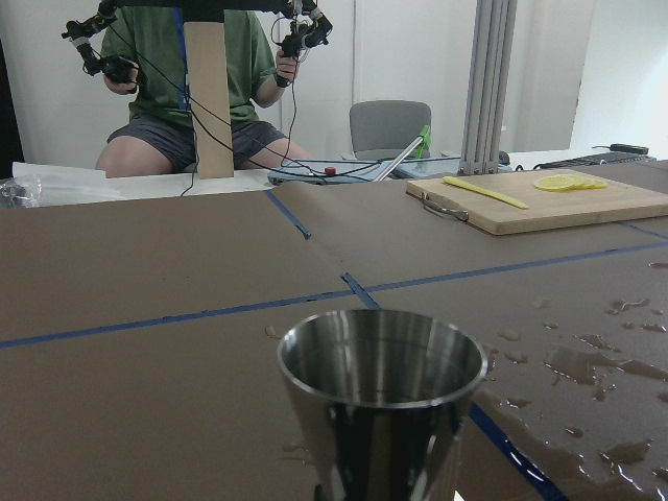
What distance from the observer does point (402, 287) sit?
1.466 feet

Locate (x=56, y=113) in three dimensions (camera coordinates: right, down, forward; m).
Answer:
(-1.281, -0.646, 2.234)

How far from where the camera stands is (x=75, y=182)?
1.07 metres

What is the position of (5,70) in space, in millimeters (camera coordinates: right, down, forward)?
(-1413, -786, 2072)

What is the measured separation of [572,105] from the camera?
2515 mm

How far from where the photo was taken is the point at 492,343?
14.07 inches

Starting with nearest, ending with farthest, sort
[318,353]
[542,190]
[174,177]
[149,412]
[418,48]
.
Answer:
[318,353], [149,412], [542,190], [174,177], [418,48]

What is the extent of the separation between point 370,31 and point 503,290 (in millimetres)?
2555

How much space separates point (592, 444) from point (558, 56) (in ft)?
9.03

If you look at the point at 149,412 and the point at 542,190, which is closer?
the point at 149,412

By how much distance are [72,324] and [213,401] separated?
16.1 centimetres

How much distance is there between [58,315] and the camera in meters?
0.39

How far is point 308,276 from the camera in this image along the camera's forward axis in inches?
18.46

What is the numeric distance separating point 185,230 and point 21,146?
2.05m

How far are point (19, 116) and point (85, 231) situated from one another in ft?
6.69

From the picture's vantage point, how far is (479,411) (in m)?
0.29

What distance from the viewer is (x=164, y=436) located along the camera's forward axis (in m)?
0.27

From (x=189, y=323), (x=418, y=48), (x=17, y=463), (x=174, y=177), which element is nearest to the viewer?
(x=17, y=463)

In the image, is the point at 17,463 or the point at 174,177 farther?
the point at 174,177

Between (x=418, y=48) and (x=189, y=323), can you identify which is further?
(x=418, y=48)

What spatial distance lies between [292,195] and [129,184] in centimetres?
69.1

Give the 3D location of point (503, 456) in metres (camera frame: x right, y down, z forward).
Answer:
(0.089, 0.107, 0.254)

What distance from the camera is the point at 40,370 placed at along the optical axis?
0.33 meters
